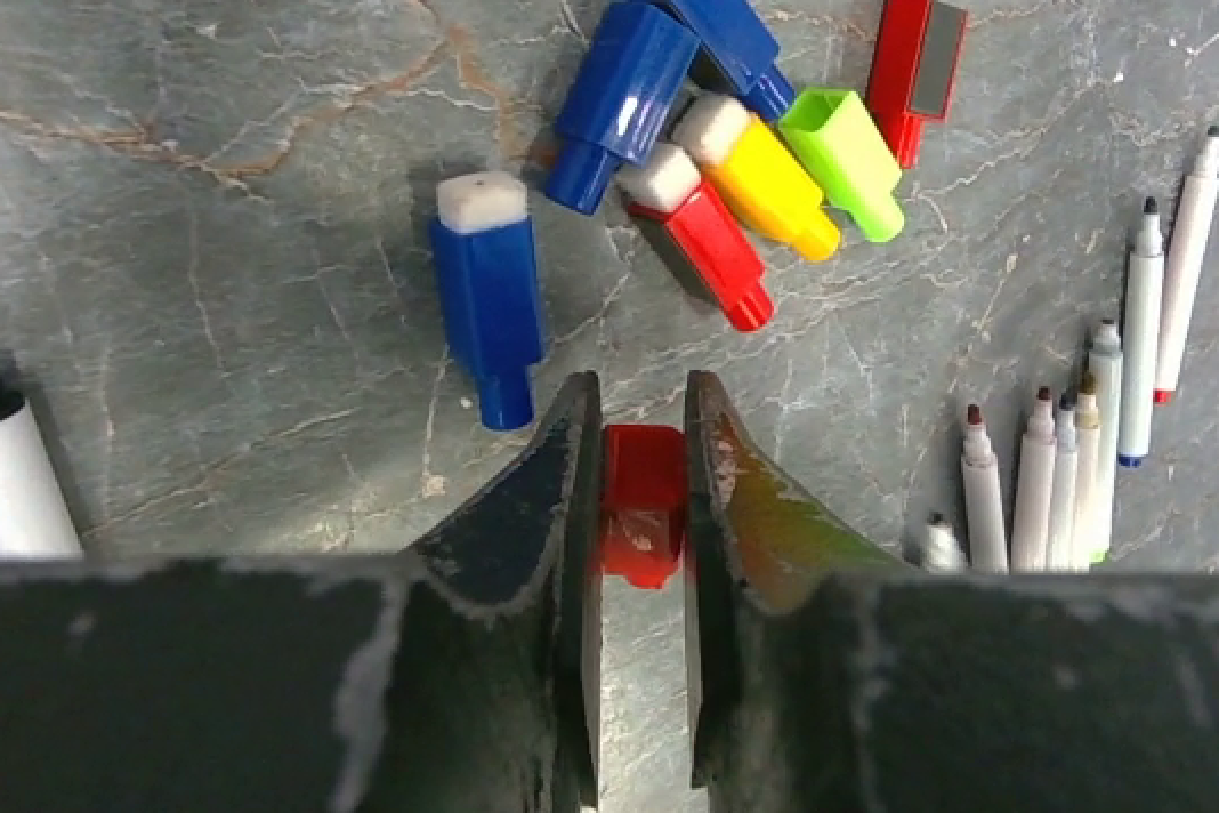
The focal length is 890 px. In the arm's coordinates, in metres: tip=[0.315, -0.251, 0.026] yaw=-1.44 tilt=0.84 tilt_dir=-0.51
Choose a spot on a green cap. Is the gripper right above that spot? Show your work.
Green cap: at (832, 131)
Spot straight below the gripper: (596, 365)
Gap right in the image ≈ 0.043 m
Gap up in the image ≈ 0.041 m
Image right, in the arm's axes = (cos(yaw), sin(yaw)) = (cos(-1.44), sin(-1.44)) = (0.130, -0.991)
Image up, in the arm's axes = (-sin(yaw), cos(yaw)) = (0.991, 0.130)
Move = gap right × image right + gap up × image up = 0.043 × (0.130, -0.991) + 0.041 × (0.991, 0.130) = (0.046, -0.037) m
Goal = tip + move = (0.315, -0.251) + (0.046, -0.037) = (0.361, -0.288) m
Length of the move = √(0.046² + (-0.037)²) = 0.059 m
Lined up (within 0.02 m)? 0.059 ≥ 0.02, so no
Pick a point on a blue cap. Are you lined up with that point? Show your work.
Blue cap: at (638, 60)
Spot straight below the gripper: (596, 365)
Gap right in the image ≈ 0.000 m
Gap up in the image ≈ 0.053 m
Image right, in the arm's axes = (cos(yaw), sin(yaw)) = (cos(-1.44), sin(-1.44)) = (0.130, -0.991)
Image up, in the arm's axes = (-sin(yaw), cos(yaw)) = (0.991, 0.130)
Move = gap right × image right + gap up × image up = 0.000 × (0.130, -0.991) + 0.053 × (0.991, 0.130) = (0.053, 0.007) m
Goal = tip + move = (0.315, -0.251) + (0.053, 0.007) = (0.368, -0.244) m
Length of the move = √(0.053² + 0.007²) = 0.053 m
Lined up (within 0.02 m)? 0.053 ≥ 0.02, so no
